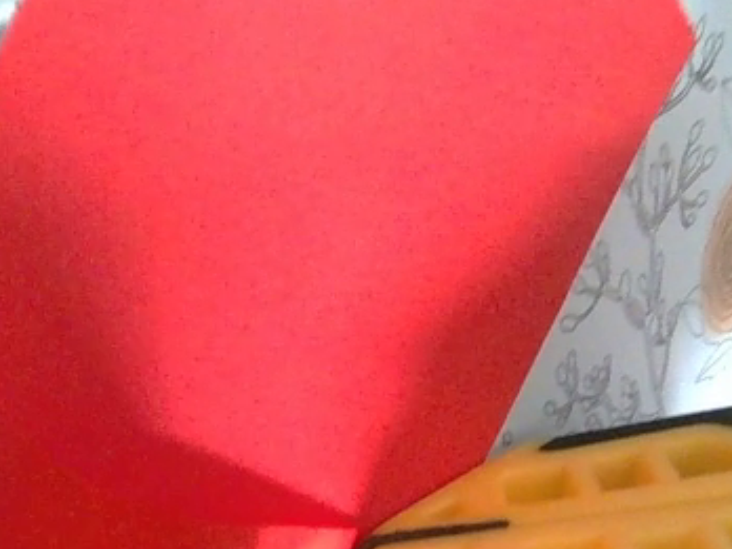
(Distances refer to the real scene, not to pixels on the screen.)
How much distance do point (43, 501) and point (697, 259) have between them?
0.154 m

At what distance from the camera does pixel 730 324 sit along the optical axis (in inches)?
8.27

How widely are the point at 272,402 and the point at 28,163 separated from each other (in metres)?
0.042

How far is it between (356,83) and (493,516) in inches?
2.50

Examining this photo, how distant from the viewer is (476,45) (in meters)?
0.118

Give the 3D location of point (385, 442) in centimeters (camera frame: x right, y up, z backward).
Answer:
(0.3, -2.4, -11.6)

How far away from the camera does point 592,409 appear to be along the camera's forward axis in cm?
16.6

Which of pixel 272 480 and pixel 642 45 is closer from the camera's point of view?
pixel 272 480

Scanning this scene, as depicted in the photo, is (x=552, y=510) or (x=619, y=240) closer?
(x=552, y=510)

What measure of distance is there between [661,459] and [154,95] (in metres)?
0.090

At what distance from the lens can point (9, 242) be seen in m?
0.074

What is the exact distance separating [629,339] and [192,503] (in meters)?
0.109

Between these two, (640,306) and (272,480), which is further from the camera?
(640,306)

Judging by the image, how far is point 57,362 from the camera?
0.257 ft

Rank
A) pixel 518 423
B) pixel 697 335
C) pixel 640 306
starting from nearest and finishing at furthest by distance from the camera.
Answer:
pixel 518 423, pixel 640 306, pixel 697 335

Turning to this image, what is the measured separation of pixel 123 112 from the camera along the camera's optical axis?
0.081 metres

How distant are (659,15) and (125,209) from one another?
0.111 m

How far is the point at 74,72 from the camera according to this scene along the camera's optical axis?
77mm

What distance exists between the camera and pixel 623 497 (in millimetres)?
117

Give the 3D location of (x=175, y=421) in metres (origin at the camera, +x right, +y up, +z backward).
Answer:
(-0.021, -0.016, -0.089)

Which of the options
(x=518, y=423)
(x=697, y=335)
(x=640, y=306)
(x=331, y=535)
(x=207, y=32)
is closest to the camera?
(x=207, y=32)

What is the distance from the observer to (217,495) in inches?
3.74

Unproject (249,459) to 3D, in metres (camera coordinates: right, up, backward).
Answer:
(-0.014, -0.023, -0.098)
